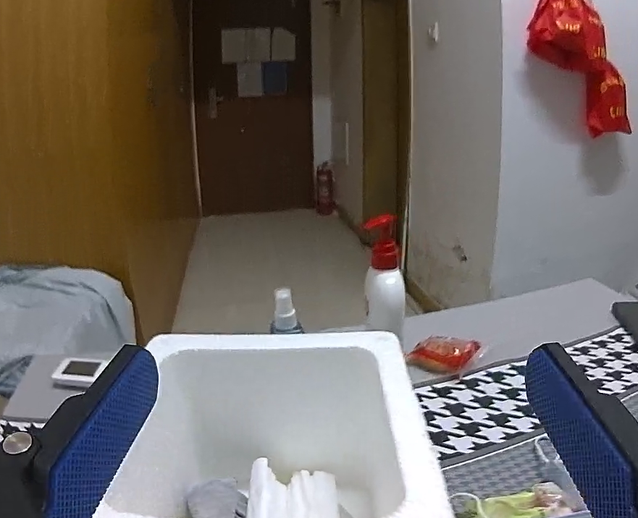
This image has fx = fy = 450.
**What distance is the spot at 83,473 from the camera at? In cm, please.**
7.3 centimetres.

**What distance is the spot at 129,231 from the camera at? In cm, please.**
147.1 centimetres.

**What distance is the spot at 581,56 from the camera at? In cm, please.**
121.6 centimetres.

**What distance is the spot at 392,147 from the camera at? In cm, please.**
282.8 centimetres.

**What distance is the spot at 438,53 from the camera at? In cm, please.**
171.2 centimetres.

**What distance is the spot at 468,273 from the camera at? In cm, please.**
172.1 centimetres.

